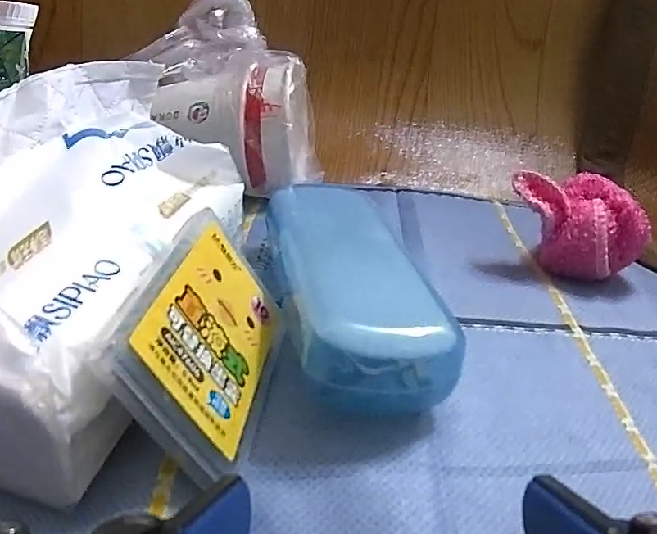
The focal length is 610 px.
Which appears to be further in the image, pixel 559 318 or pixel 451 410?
pixel 559 318

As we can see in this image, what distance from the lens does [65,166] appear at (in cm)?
18.7

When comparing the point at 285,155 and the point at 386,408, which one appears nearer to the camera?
the point at 386,408

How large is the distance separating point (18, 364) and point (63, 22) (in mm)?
368

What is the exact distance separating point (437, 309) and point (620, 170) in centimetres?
32.5

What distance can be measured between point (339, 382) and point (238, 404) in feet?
0.103

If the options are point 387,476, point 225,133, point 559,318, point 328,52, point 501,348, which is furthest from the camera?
point 328,52

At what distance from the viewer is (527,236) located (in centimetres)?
35.0

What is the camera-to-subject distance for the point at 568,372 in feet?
0.736

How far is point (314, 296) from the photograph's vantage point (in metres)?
0.195

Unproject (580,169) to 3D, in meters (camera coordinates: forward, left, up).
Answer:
(0.445, -0.194, 0.080)

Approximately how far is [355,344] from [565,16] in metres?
0.376

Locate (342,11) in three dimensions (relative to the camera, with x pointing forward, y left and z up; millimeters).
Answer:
(422, -6, 188)

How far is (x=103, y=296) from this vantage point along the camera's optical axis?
0.550 ft

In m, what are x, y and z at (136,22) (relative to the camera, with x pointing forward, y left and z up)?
(0.414, 0.145, 0.184)

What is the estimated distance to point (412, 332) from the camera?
0.181 metres

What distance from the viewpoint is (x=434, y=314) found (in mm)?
191

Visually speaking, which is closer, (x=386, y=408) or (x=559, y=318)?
(x=386, y=408)

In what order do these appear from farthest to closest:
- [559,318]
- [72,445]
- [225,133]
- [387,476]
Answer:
[225,133]
[559,318]
[387,476]
[72,445]

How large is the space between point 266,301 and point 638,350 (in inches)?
6.34

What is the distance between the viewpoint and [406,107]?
1.478 feet

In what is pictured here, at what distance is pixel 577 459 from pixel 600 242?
138 millimetres

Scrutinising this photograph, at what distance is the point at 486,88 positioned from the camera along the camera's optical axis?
44.8 cm
